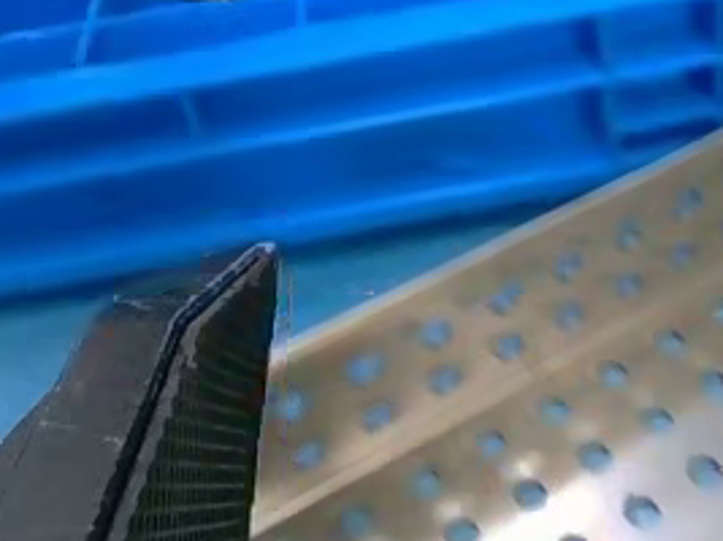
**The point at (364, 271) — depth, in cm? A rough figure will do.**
25

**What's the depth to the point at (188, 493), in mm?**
75

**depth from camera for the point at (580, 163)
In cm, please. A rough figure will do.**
24

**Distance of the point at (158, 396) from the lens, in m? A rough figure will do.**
0.07

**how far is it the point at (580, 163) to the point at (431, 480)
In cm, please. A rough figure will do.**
8

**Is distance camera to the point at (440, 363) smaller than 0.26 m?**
yes

